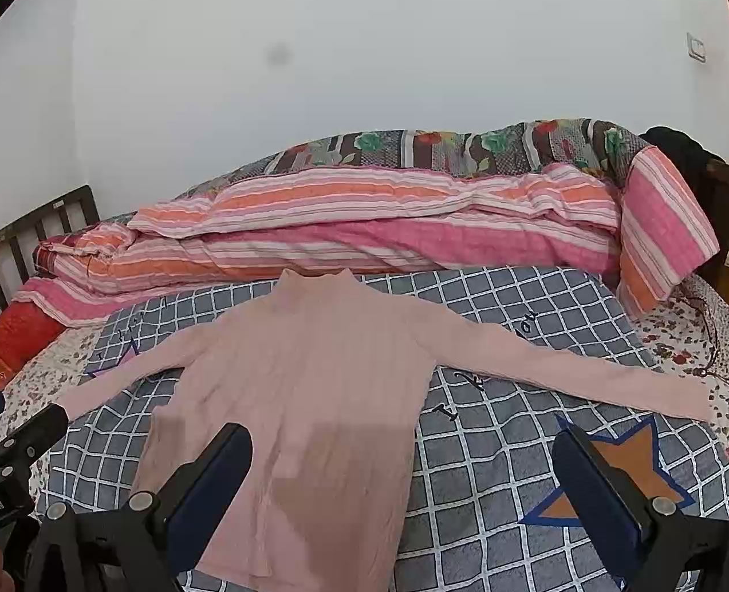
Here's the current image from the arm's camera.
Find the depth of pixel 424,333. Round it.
19 inches.

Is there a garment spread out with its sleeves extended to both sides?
Yes, there is.

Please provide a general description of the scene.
A light pink long-sleeved top is laid out on a bed covered with a dark grey, checked fabric bearing star shapes. Behind it lies a bundled striped blanket in pink, orange and white, together with a multicoloured patterned one, against a plain pale wall. Black gripper parts are visible in the lower corners of the view.

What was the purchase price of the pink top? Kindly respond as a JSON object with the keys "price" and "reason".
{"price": null, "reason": "The purchase price cannot be determined from the photo."}

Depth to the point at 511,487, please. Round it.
10 inches.

